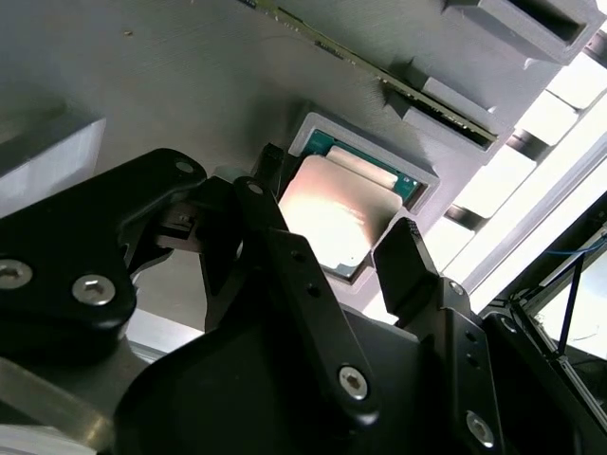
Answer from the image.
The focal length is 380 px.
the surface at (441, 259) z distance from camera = 19 cm
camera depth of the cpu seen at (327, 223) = 15 cm
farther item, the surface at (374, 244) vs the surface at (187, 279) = The surface at (187, 279)
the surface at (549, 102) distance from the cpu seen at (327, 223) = 10 cm
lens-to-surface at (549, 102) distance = 15 cm
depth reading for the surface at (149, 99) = 14 cm
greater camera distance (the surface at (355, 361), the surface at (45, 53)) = The surface at (45, 53)
